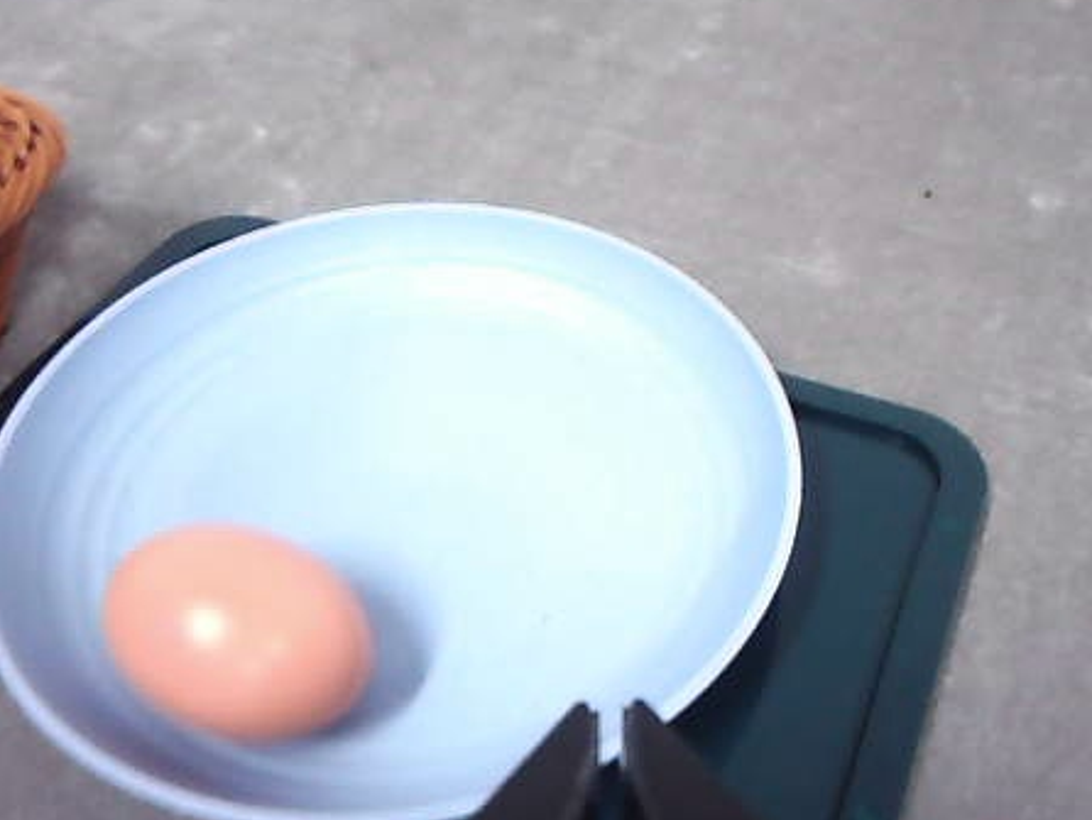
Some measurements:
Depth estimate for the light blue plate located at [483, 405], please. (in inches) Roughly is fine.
12 inches
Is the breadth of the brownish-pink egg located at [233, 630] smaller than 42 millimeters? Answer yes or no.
no
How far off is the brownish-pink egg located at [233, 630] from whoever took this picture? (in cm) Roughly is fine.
23 centimeters
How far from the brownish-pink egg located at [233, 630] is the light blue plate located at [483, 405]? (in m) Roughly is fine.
0.11 meters
